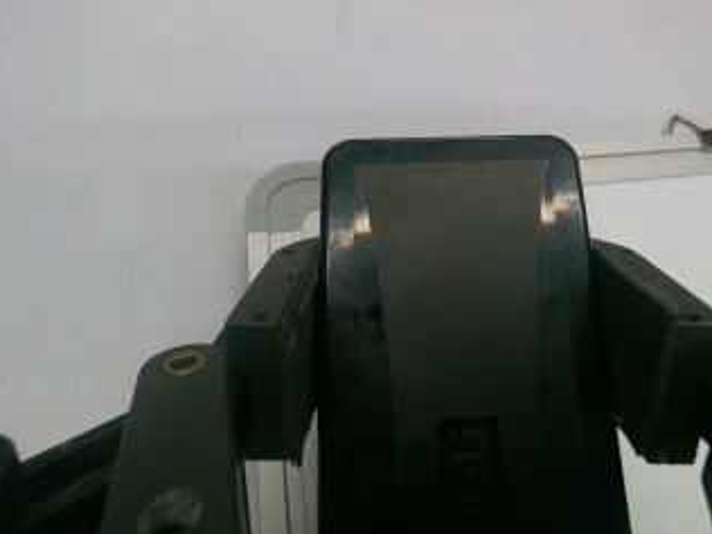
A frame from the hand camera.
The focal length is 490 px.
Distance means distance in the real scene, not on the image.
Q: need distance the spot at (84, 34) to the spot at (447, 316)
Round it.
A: 21cm
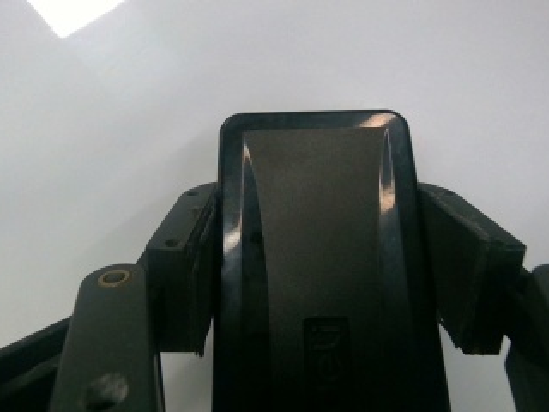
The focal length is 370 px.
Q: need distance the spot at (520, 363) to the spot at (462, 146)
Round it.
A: 9cm
